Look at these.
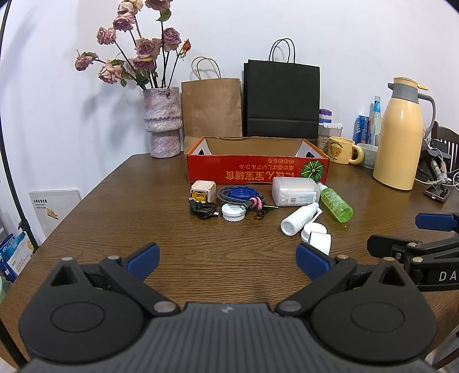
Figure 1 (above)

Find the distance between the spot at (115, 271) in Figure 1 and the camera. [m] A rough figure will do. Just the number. 0.08
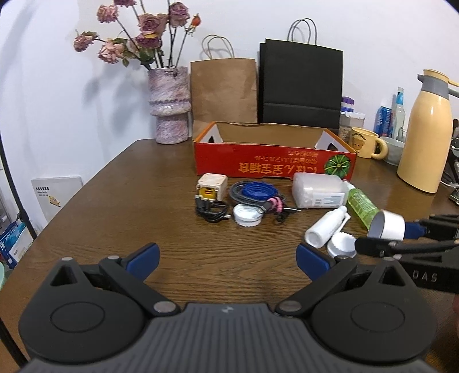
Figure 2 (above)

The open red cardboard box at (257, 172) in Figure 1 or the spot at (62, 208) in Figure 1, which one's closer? open red cardboard box at (257, 172) in Figure 1
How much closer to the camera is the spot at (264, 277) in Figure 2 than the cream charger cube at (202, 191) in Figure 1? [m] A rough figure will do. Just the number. 0.18
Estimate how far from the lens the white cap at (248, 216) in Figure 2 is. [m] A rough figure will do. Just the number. 0.29
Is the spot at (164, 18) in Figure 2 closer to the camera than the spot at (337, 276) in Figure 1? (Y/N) N
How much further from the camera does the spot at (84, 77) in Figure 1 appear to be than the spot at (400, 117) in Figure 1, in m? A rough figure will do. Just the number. 0.24
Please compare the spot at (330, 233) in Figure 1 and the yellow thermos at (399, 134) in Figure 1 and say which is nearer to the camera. spot at (330, 233) in Figure 1
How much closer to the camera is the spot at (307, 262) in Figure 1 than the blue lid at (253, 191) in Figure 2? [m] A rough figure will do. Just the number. 0.23
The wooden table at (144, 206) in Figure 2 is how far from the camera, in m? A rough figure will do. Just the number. 0.34
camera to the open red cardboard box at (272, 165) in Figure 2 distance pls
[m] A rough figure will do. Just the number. 0.41
